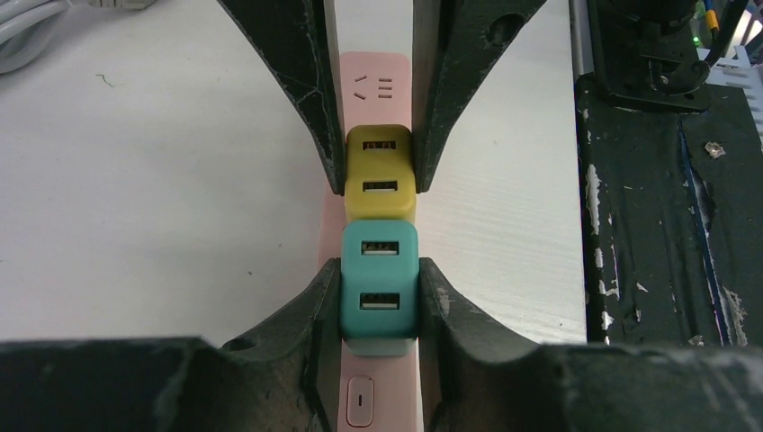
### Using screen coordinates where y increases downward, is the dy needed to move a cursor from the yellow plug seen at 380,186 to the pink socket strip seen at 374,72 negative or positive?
Negative.

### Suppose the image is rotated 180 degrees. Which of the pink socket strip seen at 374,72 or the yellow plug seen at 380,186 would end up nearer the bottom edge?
The pink socket strip.

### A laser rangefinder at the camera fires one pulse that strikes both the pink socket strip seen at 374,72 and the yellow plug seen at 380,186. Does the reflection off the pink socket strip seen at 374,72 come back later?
Yes.

